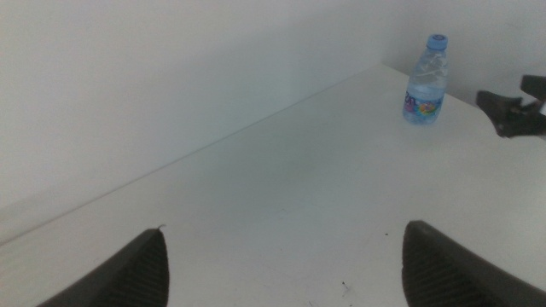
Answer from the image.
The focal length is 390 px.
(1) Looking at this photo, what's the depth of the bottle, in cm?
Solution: 67.1 cm
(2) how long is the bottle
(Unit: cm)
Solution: 16.0 cm
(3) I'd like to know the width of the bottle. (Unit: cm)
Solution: 6.3 cm
